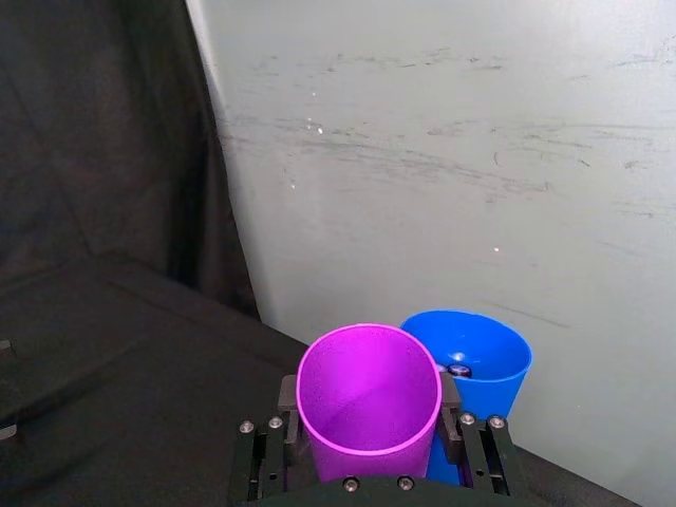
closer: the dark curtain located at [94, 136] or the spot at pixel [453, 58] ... The spot at pixel [453, 58]
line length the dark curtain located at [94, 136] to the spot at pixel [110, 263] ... 0.221 metres
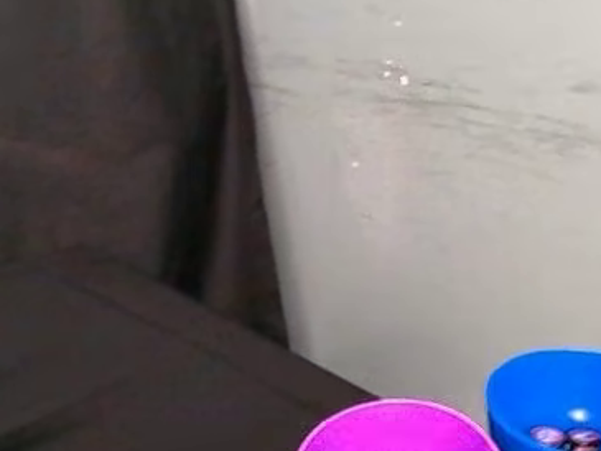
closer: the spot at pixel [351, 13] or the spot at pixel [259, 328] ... The spot at pixel [351, 13]
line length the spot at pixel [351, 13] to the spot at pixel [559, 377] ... 0.626 metres
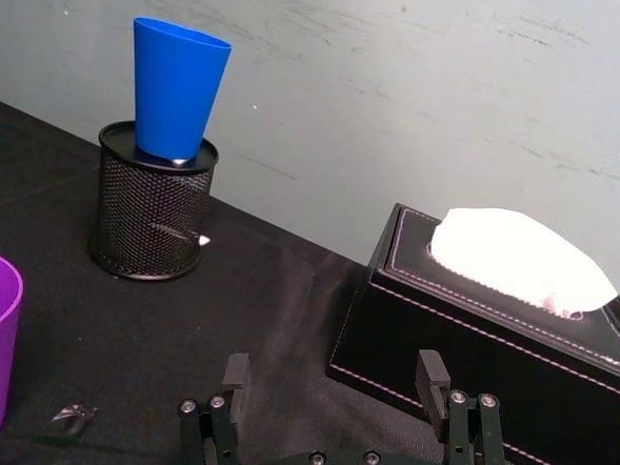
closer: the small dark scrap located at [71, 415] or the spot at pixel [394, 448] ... The small dark scrap located at [71, 415]
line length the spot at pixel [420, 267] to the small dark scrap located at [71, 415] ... 0.216 metres
